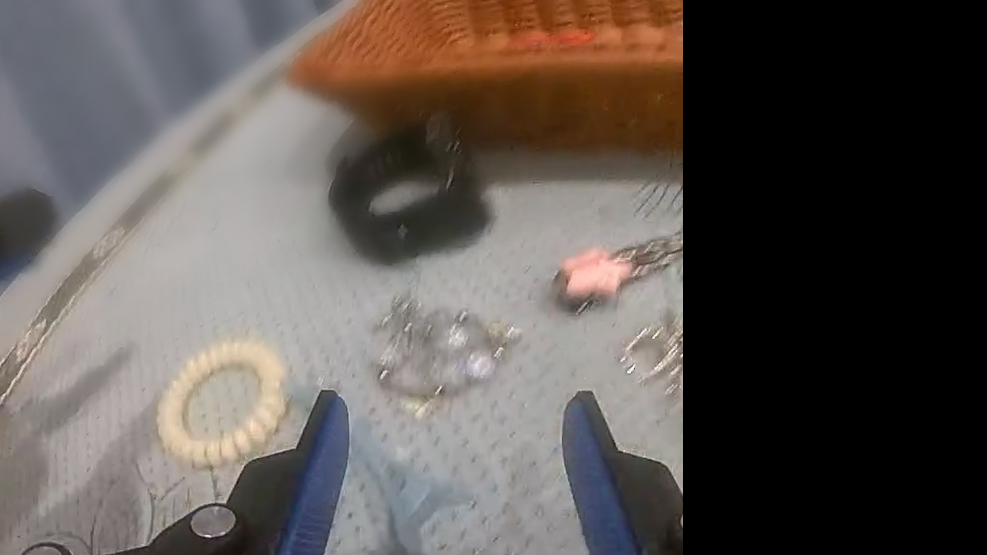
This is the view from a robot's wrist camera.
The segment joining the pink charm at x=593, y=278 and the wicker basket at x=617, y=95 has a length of 79 mm.
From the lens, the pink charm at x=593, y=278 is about 173 mm away.
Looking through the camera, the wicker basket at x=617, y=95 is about 200 mm away.
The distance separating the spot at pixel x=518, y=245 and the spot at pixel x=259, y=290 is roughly 113 mm.
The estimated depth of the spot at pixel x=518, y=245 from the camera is 216 mm.
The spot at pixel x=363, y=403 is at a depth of 190 mm.
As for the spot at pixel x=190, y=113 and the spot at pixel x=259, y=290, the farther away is the spot at pixel x=190, y=113.
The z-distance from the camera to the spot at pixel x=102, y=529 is 193 mm.
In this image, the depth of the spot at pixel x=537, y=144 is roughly 250 mm.
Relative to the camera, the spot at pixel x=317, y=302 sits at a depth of 237 mm.
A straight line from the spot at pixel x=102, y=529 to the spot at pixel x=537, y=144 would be 240 mm long.
